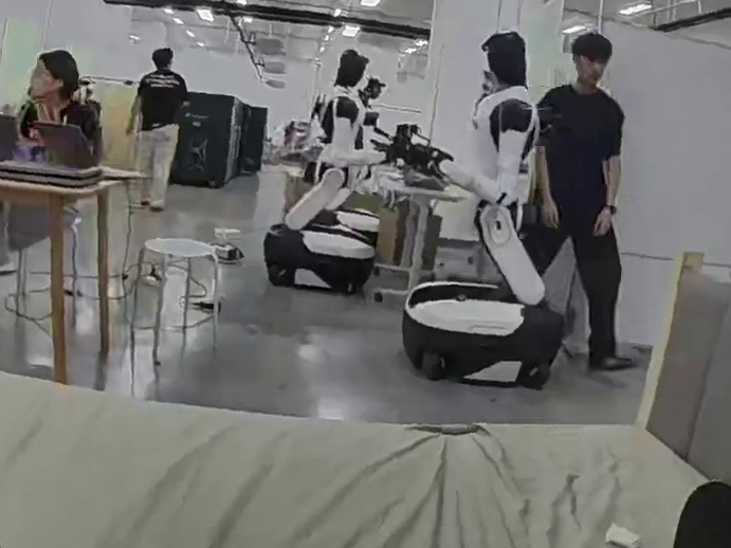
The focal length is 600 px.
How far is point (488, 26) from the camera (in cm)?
579.1
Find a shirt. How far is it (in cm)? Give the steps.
Location: (578, 123)
Opposite edges: (570, 215), (583, 93)
Size in pixels = √((583 − 570)² + (215 − 93)²) = 123 px
True size ≈ 60.8 cm
Distance from the camera = focal length × true size ÷ size in pixels = 600 × 60.8 ÷ 123 = 296.6 cm
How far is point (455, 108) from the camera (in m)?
5.831
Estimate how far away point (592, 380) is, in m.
2.629
